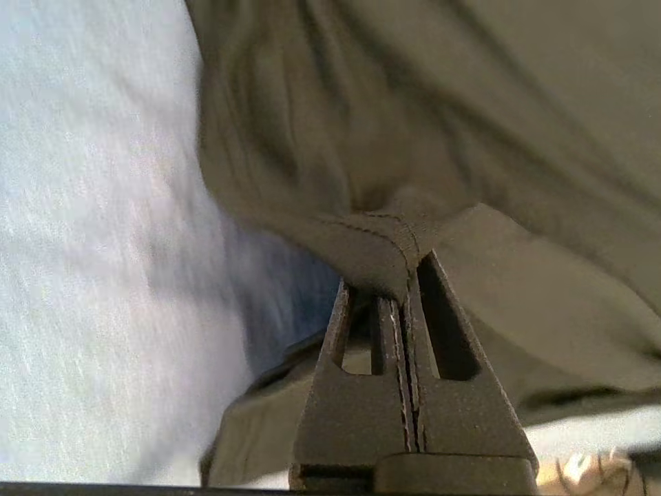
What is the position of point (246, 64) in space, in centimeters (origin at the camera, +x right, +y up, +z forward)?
(-3.7, 8.2, 20.2)

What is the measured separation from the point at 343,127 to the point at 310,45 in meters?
0.04

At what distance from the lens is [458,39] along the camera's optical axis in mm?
226

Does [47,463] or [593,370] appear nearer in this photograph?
[47,463]

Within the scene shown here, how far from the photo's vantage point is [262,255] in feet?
0.76

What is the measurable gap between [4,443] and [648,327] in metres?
0.38

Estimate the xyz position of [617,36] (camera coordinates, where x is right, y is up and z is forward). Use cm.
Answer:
(16.8, 12.4, 25.5)

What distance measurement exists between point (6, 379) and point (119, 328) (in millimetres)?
49

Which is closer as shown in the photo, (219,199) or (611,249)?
(219,199)

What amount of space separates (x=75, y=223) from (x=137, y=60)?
3.01 inches

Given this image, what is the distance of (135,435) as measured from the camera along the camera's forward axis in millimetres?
220

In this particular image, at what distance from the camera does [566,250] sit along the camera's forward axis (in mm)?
278

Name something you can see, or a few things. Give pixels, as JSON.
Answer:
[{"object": "stitched hem", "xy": [384, 237]}]

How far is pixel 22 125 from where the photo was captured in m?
0.19

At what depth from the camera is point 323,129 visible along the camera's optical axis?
0.712ft

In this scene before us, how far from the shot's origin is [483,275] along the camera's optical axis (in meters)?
0.26

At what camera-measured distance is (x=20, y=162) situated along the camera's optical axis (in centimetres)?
19.5
